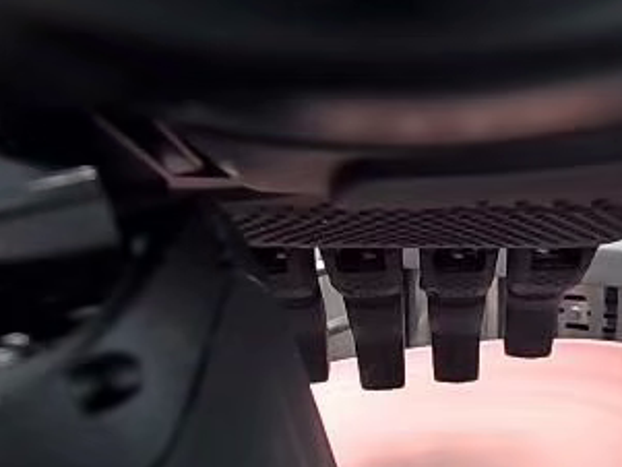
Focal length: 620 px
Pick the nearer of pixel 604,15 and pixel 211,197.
Pixel 604,15, by the look of it.
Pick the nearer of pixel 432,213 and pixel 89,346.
Pixel 89,346, by the look of it.
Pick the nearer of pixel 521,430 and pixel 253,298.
Pixel 253,298, by the look of it.
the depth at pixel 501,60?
Roughly 2.0 in.
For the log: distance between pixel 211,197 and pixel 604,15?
Roughly 1.7 in.
